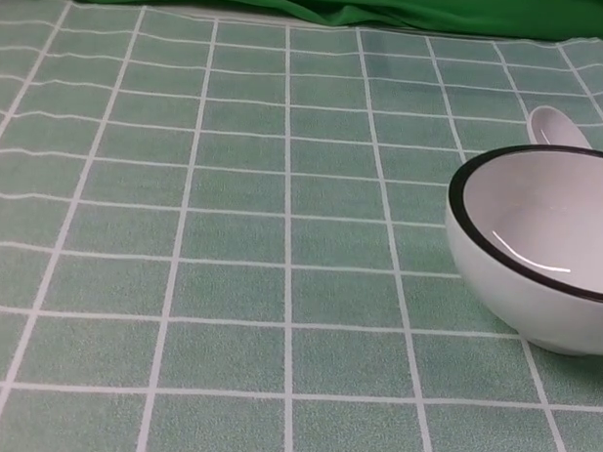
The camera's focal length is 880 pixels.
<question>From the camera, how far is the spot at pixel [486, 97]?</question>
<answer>21.4 inches</answer>
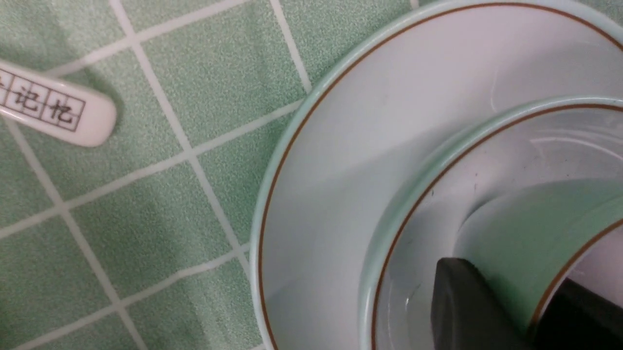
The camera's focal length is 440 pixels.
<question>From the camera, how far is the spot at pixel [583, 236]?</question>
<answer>3.8 inches</answer>
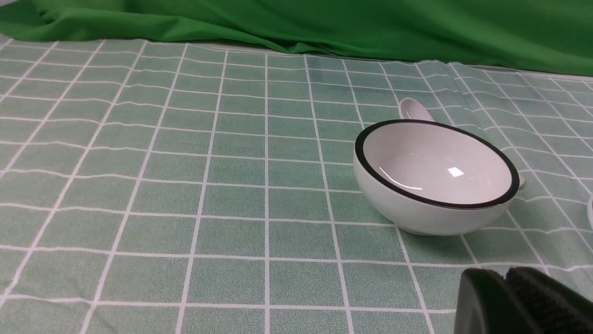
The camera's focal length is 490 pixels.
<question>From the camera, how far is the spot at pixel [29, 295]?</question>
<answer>10.6 inches</answer>
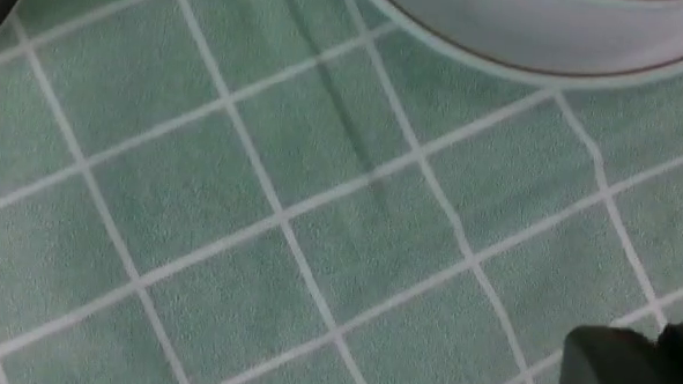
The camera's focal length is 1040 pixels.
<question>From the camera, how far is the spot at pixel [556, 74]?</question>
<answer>12.5 inches</answer>
